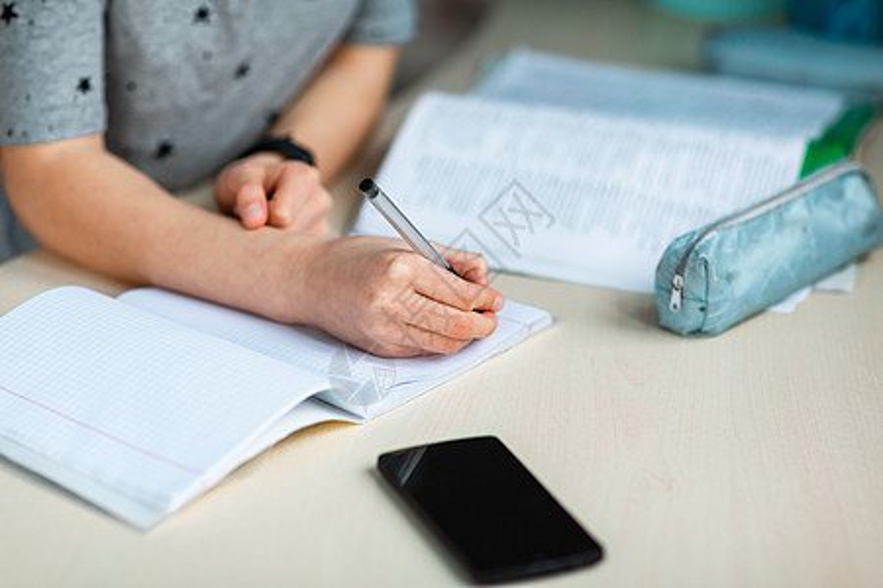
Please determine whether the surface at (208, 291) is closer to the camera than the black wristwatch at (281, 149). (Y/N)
Y
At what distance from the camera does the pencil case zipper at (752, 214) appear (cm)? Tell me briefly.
The camera sees the pencil case zipper at (752, 214) at a depth of 81.0cm.
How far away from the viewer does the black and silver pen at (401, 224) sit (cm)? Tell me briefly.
The camera sees the black and silver pen at (401, 224) at a depth of 74.9cm.
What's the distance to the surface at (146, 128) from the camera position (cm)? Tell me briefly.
Relative to the camera, the surface at (146, 128) sits at a depth of 98.9cm.
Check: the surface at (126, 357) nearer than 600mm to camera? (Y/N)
N
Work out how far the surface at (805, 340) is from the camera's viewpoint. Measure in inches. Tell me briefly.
The surface at (805, 340) lies at roughly 31.7in from the camera.
